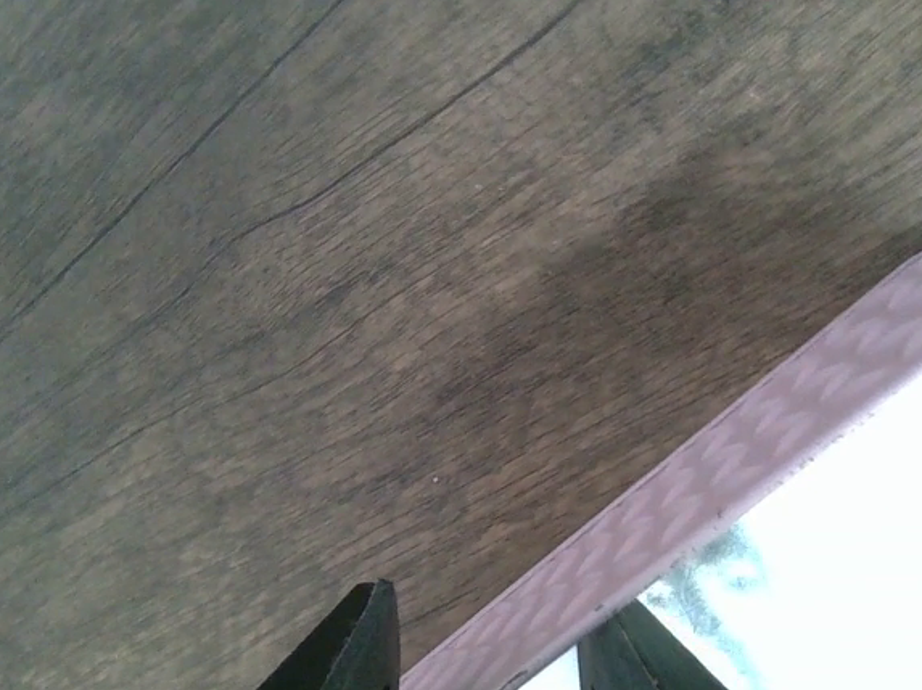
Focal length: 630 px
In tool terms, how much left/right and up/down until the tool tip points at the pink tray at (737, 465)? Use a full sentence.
To aim the arm at the pink tray at (737, 465), jog it 3.4 cm right and 2.6 cm up.
